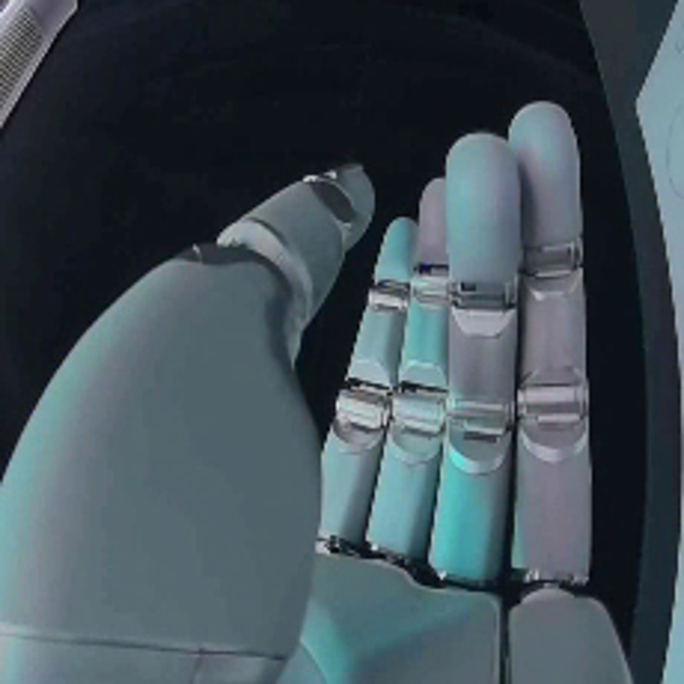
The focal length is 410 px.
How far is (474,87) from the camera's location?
454mm

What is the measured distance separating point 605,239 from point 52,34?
5.013 feet

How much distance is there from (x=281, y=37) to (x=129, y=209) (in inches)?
12.88

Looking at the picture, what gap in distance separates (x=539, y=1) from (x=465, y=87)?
0.203 m

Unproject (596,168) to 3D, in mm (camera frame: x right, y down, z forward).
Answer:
(290, -150, 389)

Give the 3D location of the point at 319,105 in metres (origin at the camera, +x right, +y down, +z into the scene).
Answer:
(-0.025, -0.251, 0.498)

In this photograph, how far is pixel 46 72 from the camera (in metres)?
0.824

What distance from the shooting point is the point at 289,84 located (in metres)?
0.524

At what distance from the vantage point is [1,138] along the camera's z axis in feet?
2.583

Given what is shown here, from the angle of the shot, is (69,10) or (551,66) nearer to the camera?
(551,66)

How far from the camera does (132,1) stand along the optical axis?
0.778 metres

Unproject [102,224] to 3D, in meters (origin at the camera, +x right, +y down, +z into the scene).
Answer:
(-0.378, -0.149, 0.552)

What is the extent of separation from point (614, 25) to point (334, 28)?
390mm

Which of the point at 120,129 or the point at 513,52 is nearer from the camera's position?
the point at 513,52

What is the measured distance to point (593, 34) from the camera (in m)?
0.427

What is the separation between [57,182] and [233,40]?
1.341ft

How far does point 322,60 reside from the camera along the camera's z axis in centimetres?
52.2

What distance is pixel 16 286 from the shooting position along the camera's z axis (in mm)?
580

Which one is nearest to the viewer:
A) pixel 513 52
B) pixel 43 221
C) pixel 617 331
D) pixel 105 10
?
pixel 617 331

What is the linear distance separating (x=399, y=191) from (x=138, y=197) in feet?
1.287

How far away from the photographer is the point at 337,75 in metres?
0.506

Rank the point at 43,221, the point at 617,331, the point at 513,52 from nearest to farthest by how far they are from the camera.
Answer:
the point at 617,331 < the point at 513,52 < the point at 43,221

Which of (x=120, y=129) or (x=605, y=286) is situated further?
(x=120, y=129)
